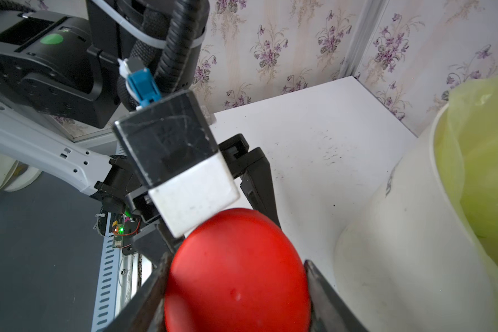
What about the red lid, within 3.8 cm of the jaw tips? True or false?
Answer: true
